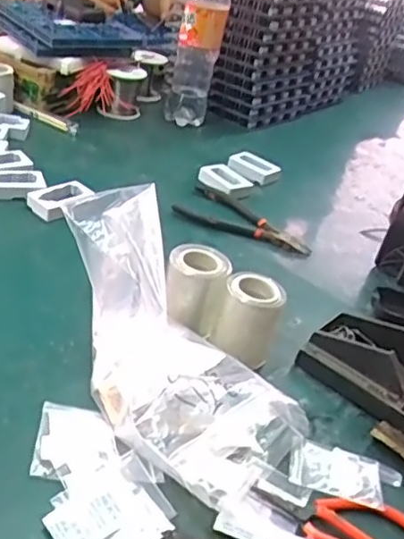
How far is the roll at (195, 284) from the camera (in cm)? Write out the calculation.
Edges: (201, 244), (201, 336)
Real size across the view ≈ 7.7 cm
Apparent size = 336 - 244 = 92 px
Focal length ≈ 630 px
Distance from the camera = focal length * real size / apparent size = 630 * 7.7 / 92 = 52.7 cm
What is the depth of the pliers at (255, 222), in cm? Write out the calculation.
Edges: (175, 204), (309, 256)
Real size across the view ≈ 16.0 cm
Apparent size = sqrt((309 - 175)^2 + (256 - 204)^2) = 144 px
Distance from the camera = focal length * real size / apparent size = 630 * 16.0 / 144 = 70.0 cm
